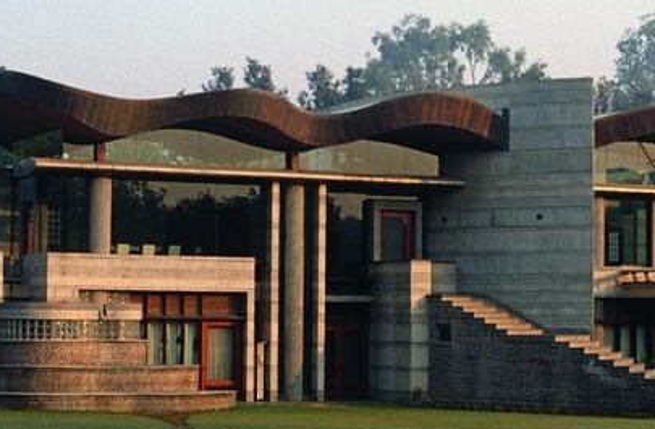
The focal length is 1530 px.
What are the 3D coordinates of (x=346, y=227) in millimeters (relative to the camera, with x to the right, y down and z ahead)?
(624, 417, 49292)

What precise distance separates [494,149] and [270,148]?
7.04 meters

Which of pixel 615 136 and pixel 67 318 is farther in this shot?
pixel 615 136

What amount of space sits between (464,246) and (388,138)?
4.17 metres

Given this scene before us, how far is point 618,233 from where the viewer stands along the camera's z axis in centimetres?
5043

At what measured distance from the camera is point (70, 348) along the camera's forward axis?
130ft

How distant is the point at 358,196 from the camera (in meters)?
49.5

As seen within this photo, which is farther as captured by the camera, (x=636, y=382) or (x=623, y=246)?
(x=623, y=246)

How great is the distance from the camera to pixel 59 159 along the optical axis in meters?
43.6

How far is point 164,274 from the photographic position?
4376 centimetres

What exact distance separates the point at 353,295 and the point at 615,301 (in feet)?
27.7

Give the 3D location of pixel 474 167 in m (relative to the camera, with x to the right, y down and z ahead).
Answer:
(4.61, -1.47, 48.08)

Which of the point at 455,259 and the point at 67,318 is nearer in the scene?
the point at 67,318

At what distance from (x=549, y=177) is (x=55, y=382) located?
16.7 meters

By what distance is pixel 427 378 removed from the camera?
45747mm

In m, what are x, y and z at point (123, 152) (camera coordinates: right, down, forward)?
(-5.87, -1.77, 44.19)

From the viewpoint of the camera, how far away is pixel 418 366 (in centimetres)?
4572

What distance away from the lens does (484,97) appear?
4824 cm

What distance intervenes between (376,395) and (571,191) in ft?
28.4

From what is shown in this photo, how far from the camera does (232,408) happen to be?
135 ft

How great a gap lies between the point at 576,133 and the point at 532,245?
11.9 feet
